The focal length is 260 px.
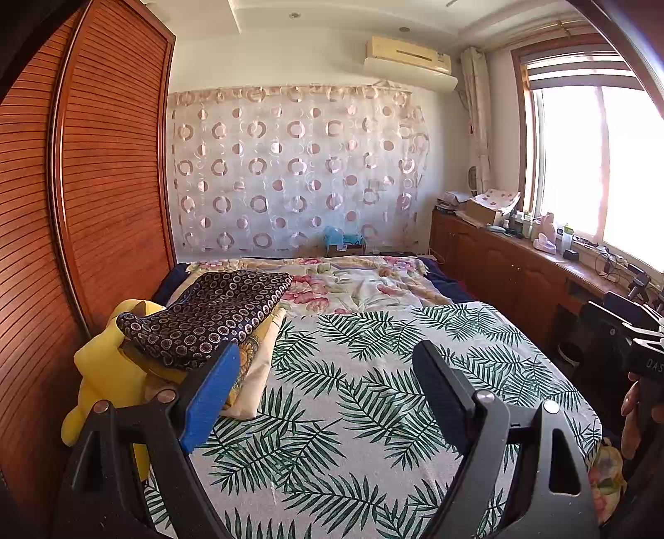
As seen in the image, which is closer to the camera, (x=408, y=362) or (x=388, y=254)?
(x=408, y=362)

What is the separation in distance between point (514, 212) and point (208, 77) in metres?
2.667

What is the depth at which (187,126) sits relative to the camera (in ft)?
5.281

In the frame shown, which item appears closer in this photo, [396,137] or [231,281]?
[231,281]

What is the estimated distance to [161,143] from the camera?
0.913 m

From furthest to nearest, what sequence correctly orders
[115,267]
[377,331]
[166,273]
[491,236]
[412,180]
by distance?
[412,180], [491,236], [166,273], [115,267], [377,331]

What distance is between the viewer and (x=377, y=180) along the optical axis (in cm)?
200.2

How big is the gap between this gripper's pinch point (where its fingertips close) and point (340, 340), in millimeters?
309

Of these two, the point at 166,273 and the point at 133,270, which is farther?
the point at 166,273

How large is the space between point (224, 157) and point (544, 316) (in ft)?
8.063

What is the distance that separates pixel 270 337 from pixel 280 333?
0.059 m

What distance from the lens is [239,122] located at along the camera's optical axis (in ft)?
5.512

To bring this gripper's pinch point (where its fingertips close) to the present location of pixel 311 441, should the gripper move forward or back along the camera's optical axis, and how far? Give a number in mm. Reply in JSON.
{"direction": "forward", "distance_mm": 124}

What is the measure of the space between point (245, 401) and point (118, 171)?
90.3cm

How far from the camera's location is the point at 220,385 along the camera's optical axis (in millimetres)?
89

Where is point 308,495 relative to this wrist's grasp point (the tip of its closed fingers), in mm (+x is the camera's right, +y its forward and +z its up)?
(-18, 61, -182)

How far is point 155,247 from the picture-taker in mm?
969

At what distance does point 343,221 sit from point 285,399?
1.925 m

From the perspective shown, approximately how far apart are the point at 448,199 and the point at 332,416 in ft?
7.092

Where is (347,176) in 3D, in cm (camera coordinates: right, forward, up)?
(16.8, 197.3, 83.7)

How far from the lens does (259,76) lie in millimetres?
1540

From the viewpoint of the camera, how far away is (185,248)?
2018mm

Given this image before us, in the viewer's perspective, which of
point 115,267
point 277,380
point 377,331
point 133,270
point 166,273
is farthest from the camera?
point 166,273

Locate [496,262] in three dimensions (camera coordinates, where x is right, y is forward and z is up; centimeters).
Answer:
(112.7, 144.1, 11.7)

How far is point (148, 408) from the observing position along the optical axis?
63 mm

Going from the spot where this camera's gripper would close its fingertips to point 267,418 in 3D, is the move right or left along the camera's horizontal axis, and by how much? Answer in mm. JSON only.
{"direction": "left", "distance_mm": 73}

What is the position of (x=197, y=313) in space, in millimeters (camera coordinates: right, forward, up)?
(-193, 350, -50)
